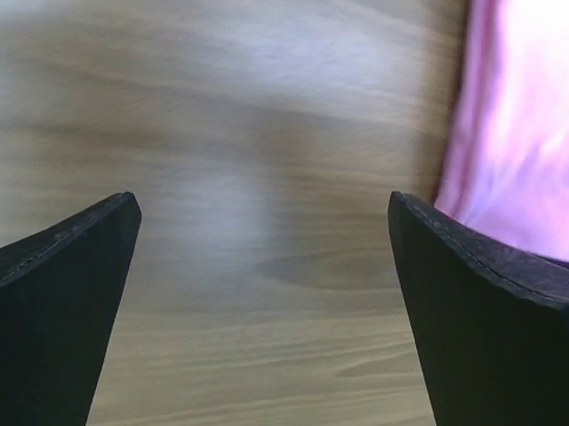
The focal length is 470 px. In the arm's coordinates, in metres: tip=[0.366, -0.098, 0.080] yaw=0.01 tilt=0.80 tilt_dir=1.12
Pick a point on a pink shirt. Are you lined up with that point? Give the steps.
Pink shirt: at (562, 73)
Spot straight below the gripper: (208, 163)
Gap right in the image ≈ 0.196 m
Gap up in the image ≈ 0.037 m
Image right, in the arm's axes = (cos(yaw), sin(yaw)) = (cos(0.01), sin(0.01)) = (1.000, 0.010)
Image up, in the arm's axes = (-sin(yaw), cos(yaw)) = (-0.010, 1.000)
Move = gap right × image right + gap up × image up = 0.196 × (1.000, 0.010) + 0.037 × (-0.010, 1.000) = (0.196, 0.039) m
Goal = tip + move = (0.366, -0.098) + (0.196, 0.039) = (0.562, -0.059) m
Distance to move = √(0.196² + 0.039²) = 0.200 m
Lined up (within 0.02 m)? 0.200 ≥ 0.02, so no
